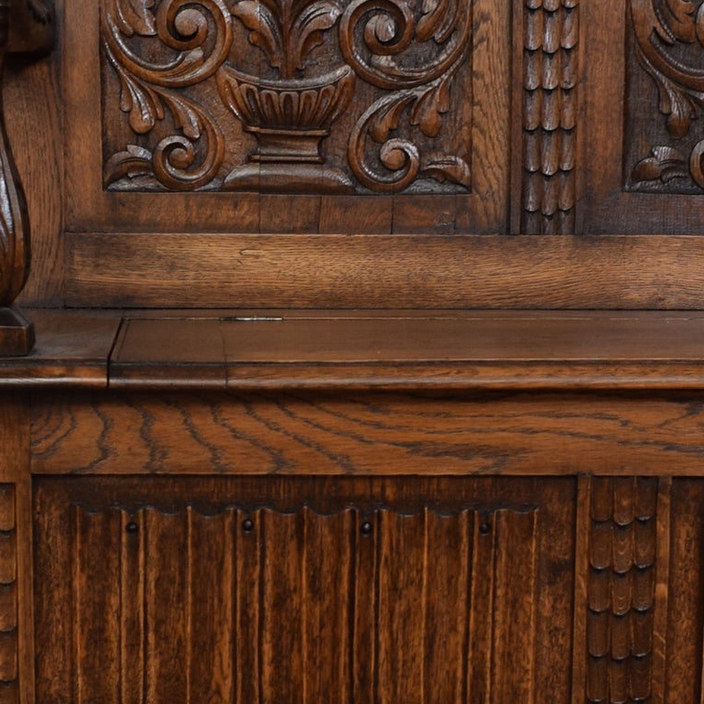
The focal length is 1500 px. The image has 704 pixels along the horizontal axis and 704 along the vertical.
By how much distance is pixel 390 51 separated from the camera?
1.94m

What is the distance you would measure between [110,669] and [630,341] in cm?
66

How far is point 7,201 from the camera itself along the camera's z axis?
1.49 meters

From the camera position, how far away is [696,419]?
5.00ft

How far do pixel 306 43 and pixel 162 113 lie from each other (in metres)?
0.20

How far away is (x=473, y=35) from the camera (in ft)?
6.36

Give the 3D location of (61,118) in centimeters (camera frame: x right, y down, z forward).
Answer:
(-37, -29, 190)

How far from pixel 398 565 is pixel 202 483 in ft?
0.71

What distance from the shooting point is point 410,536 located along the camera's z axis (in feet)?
5.02

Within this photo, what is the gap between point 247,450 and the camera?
1.51 metres

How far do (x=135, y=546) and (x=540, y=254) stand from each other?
703 millimetres

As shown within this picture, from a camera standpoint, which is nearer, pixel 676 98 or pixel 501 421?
pixel 501 421

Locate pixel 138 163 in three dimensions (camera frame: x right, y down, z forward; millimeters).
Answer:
(-271, -239, 1913)

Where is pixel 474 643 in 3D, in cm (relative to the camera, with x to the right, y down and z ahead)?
(13, 30, 155)

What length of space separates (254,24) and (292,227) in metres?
0.26

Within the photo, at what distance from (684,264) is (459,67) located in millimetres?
385

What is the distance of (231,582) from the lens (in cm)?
152

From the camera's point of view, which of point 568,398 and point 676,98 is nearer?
point 568,398

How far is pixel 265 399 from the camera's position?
1499mm

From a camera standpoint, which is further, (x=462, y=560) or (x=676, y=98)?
(x=676, y=98)

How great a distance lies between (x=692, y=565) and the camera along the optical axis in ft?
5.09
